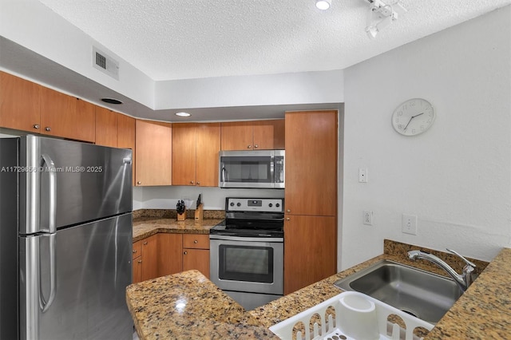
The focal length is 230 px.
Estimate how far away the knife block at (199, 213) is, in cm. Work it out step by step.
Endpoints: (200, 203), (200, 221)
Physical span ≈ 22.5 cm
Apparent span = 221 − 203 = 18 px
Distance = focal length × physical span / apparent span = 230 × 22.5 / 18 = 287.5 cm
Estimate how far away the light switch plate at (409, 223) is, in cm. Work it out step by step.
Endpoints: (409, 214), (409, 234)
Physical span ≈ 13.6 cm
Apparent span = 234 − 214 = 20 px
Distance = focal length × physical span / apparent span = 230 × 13.6 / 20 = 156.4 cm
